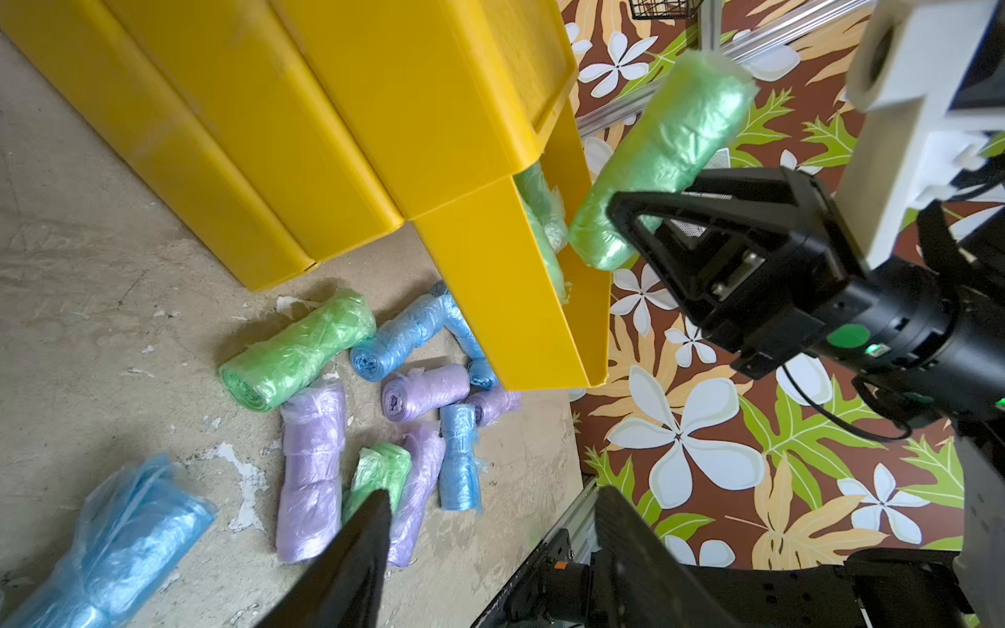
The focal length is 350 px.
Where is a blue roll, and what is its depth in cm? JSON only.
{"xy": [458, 472], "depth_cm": 35.9}
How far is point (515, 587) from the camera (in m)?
0.446
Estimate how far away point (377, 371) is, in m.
0.298
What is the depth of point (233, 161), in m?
0.181
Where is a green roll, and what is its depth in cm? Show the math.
Position in the image: (277, 365)
Endpoints: (285, 328), (318, 375)
Size in the image = √((318 − 285)² + (375 − 328)²) = 57 px
Actual size ≈ 3.7 cm
Depth = focal length × actual size / size in the image = 350 × 3.7 / 57 = 22.7 cm
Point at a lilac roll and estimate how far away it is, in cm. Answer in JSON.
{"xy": [309, 524], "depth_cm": 22.4}
